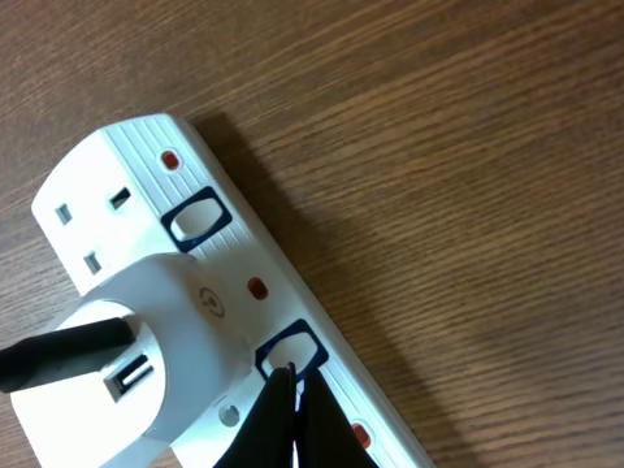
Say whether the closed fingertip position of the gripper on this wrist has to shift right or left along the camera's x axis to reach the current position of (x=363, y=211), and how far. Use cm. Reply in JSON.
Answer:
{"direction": "right", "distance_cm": 2.1}

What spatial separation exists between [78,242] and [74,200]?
0.047 ft

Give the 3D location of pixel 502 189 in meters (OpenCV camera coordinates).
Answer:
(0.060, -0.014, 0.135)

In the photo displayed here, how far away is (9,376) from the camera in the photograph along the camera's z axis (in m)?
0.08

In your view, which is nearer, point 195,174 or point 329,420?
point 329,420

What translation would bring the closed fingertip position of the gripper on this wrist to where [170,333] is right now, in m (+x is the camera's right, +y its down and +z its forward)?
(-0.032, -0.010, 0.009)

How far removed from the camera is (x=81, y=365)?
96 millimetres

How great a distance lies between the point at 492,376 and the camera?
13.6 cm

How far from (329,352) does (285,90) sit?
9.4 cm

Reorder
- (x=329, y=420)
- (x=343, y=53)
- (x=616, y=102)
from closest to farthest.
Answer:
1. (x=329, y=420)
2. (x=616, y=102)
3. (x=343, y=53)

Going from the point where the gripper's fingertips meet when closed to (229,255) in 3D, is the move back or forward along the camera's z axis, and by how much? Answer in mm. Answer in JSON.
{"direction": "forward", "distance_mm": 40}

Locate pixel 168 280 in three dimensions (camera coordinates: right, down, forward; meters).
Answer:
(-0.039, 0.012, 0.112)

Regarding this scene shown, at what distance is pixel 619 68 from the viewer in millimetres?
127

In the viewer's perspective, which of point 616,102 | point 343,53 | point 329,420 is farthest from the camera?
point 343,53

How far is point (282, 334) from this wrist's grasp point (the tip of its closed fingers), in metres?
0.04

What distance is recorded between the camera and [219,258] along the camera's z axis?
134mm

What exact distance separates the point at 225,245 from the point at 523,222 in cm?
9.4

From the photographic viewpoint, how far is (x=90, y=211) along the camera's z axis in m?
0.14

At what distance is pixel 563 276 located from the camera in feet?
0.43

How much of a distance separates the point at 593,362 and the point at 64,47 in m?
0.23

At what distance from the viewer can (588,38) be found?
13.0 centimetres

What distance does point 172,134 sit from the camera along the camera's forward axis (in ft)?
0.47

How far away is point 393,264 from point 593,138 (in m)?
0.07

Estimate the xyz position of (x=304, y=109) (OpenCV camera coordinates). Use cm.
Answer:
(-0.3, -4.5, 15.2)

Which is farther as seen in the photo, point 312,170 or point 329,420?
point 312,170

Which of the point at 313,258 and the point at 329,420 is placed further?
the point at 313,258

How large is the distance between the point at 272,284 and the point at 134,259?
46mm
